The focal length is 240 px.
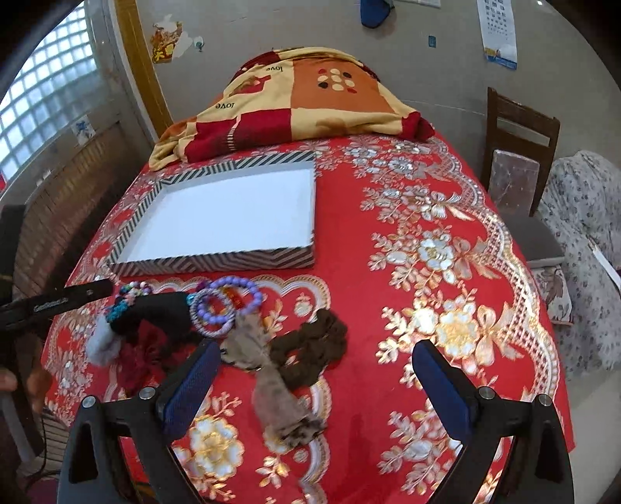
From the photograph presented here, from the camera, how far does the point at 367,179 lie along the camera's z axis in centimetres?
36.7

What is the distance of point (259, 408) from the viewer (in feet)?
0.555

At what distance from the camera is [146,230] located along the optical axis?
361 millimetres

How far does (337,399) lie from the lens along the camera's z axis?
189 millimetres

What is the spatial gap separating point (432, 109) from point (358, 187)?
71.7cm

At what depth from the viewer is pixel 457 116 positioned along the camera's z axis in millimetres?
673

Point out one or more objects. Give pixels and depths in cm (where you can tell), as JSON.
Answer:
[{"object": "folded patchwork blanket", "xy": [302, 105], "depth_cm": 46.6}, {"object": "wooden chair", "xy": [516, 163]}, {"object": "brown scrunchie", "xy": [310, 349], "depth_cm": 19.2}]

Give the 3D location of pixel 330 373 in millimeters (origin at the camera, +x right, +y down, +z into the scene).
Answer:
(17, 89, 203)

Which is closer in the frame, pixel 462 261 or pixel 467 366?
pixel 467 366

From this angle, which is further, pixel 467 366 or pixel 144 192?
pixel 144 192

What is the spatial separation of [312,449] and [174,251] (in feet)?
1.033

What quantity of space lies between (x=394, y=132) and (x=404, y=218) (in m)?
0.292

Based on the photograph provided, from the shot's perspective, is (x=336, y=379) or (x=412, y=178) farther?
(x=412, y=178)

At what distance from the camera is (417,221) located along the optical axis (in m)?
0.300

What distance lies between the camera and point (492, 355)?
0.608 ft

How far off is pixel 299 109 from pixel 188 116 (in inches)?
24.17

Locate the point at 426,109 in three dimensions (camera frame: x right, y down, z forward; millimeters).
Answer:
(441, -638, 684)

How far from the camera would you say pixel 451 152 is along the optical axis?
41.8 centimetres
